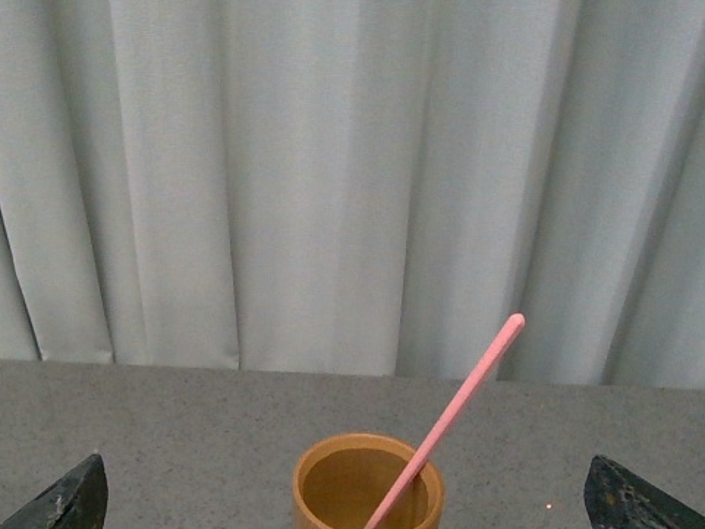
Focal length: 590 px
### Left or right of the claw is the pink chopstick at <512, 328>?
right

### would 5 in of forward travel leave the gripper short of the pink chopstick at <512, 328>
yep

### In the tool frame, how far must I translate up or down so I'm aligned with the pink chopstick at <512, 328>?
2.9 in down

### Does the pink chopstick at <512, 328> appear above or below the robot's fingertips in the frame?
above

